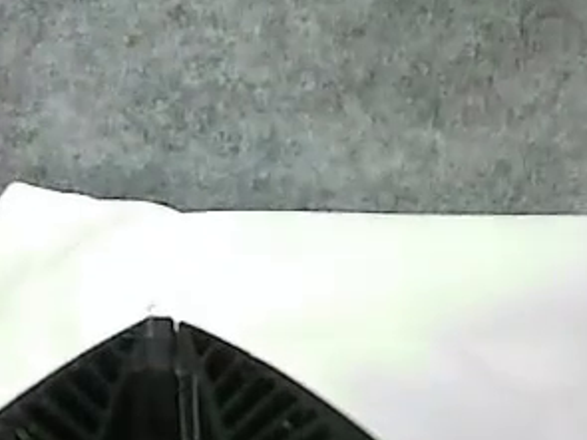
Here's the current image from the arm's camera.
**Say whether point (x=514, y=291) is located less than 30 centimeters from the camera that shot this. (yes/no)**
Yes.

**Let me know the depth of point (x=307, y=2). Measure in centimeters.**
20.7 centimeters.

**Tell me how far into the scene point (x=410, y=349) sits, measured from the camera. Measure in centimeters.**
22.0 centimeters.

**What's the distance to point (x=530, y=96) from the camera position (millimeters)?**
213 millimeters.

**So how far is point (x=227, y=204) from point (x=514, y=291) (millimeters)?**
72 millimeters.

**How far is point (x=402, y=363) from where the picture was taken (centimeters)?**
22.0 centimeters.

